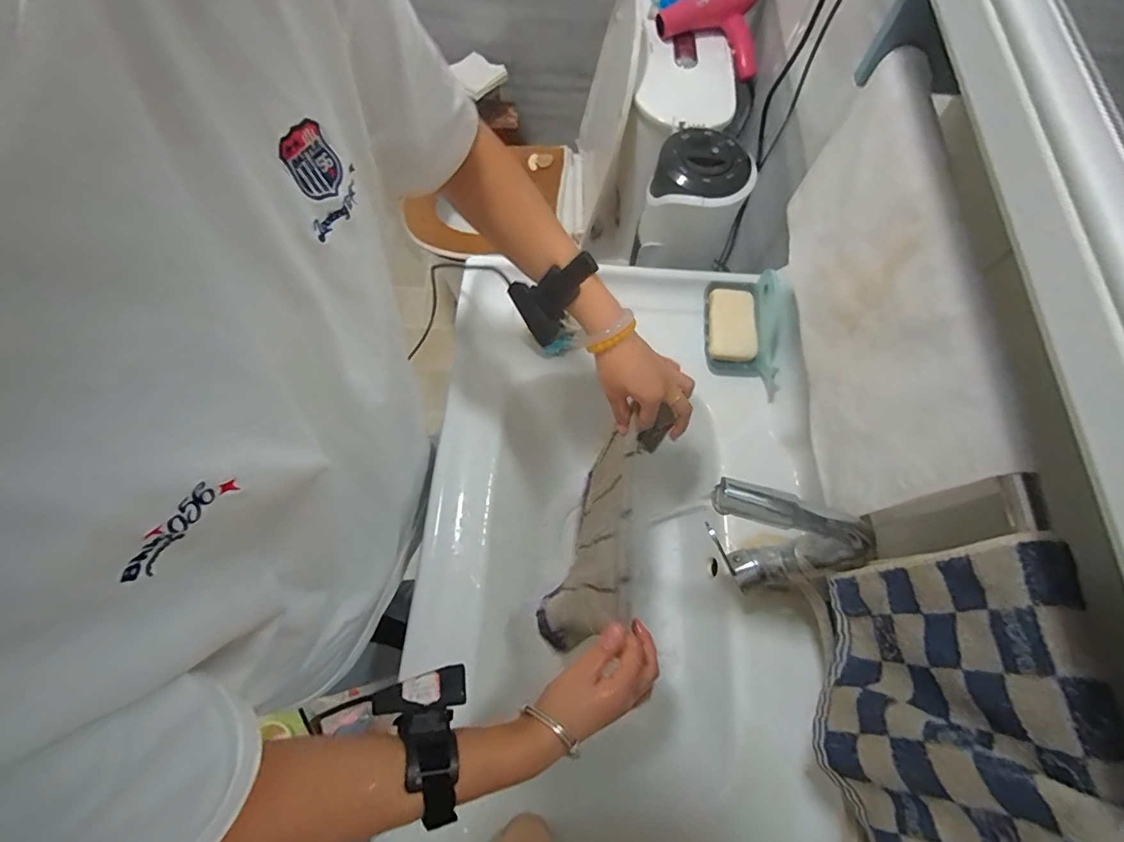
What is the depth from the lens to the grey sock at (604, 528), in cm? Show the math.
Edge pixels: (661, 406), (566, 652)
Actual span across the line of sight ~ 29.8 cm
Span in pixels = sqrt((661 - 566)**2 + (652 - 406)**2) = 264 px
Focal length ~ 500 px
Depth = focal length * actual span / span in pixels = 500 * 29.8 / 264 = 56.4 cm
